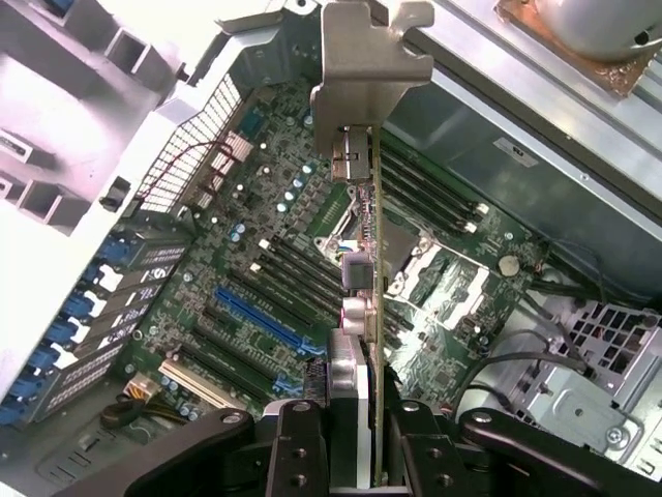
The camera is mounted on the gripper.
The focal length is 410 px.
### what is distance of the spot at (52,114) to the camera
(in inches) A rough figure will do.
It's 15 inches away.

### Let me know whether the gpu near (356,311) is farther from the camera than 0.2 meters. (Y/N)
N.

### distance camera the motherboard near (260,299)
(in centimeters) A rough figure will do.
It's roughly 37 centimeters from the lens.

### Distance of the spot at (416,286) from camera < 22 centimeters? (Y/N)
N.

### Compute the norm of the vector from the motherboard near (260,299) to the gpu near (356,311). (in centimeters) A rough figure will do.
Roughly 25 centimeters.

